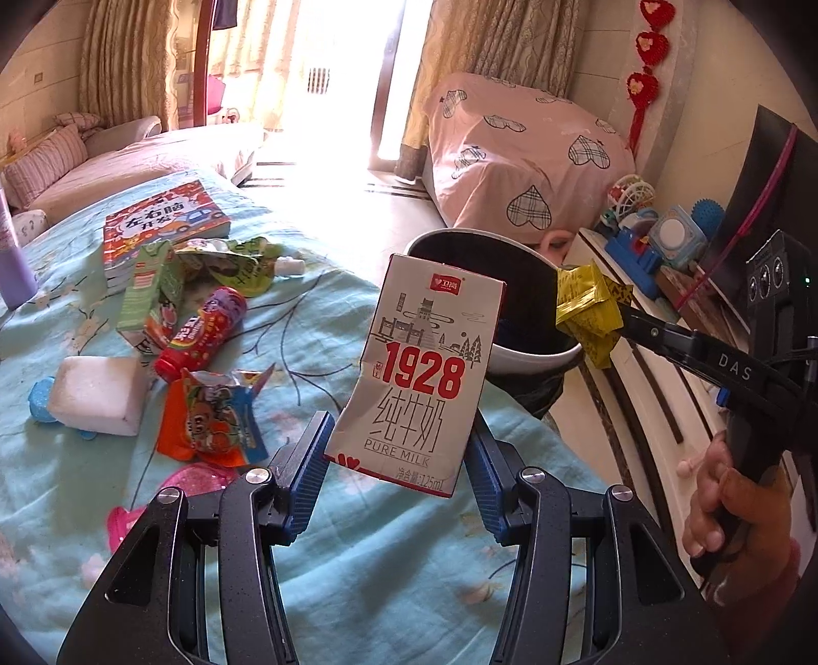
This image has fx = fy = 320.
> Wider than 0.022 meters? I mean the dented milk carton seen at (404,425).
Yep.
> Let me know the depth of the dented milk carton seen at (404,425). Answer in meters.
0.102 meters.
